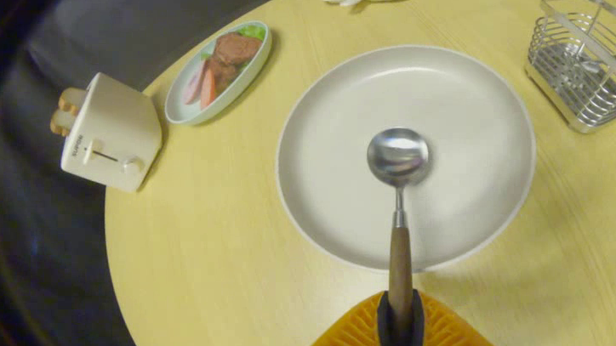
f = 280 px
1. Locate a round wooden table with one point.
(602, 231)
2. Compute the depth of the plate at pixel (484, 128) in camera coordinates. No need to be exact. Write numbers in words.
Seven inches.
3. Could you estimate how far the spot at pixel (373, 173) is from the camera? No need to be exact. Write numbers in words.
Eight inches.
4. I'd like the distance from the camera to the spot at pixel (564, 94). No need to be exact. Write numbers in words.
Five inches.
